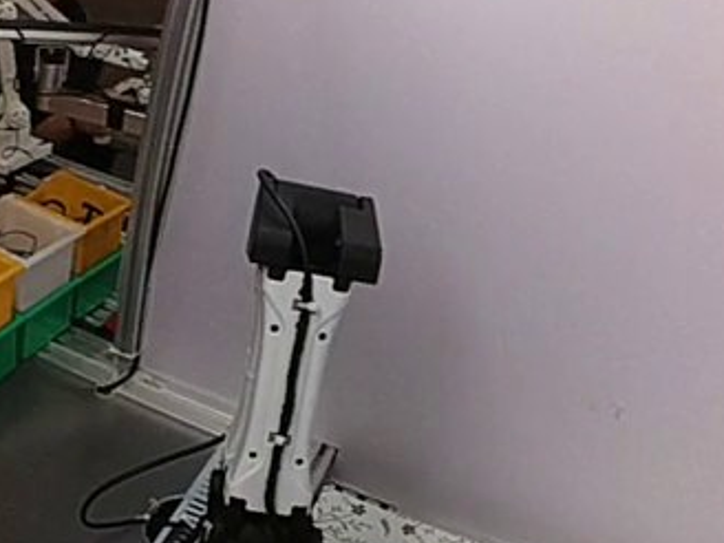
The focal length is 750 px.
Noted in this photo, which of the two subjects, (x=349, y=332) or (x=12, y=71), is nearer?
(x=349, y=332)

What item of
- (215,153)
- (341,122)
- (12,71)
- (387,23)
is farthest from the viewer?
(12,71)

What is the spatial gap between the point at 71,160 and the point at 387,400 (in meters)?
0.834

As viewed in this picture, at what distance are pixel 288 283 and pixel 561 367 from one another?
16.55 inches

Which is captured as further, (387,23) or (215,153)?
(215,153)

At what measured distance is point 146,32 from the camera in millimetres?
888

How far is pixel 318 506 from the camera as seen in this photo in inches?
33.09

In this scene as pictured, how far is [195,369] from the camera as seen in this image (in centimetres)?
95.7

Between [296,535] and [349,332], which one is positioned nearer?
[296,535]

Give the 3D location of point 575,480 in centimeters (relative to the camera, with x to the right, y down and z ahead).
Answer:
(25.7, 25.1, 86.1)

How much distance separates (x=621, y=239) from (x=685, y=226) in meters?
0.068

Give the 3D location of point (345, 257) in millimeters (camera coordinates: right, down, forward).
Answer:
(-11, -10, 525)

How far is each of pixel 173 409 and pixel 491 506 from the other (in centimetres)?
42.1

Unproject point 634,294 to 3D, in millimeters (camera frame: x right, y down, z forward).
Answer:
(286, 21, 757)

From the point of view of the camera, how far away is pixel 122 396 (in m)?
0.915

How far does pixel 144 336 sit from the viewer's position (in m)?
0.957

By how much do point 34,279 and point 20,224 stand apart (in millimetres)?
109

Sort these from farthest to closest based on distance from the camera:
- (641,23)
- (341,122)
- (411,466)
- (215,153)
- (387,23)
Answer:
(411,466) → (215,153) → (341,122) → (387,23) → (641,23)

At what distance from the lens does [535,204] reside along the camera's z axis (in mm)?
752

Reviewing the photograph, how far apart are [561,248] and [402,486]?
38.0 cm

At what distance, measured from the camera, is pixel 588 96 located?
696 millimetres

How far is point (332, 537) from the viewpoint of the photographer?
804 mm

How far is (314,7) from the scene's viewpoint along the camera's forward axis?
740 millimetres
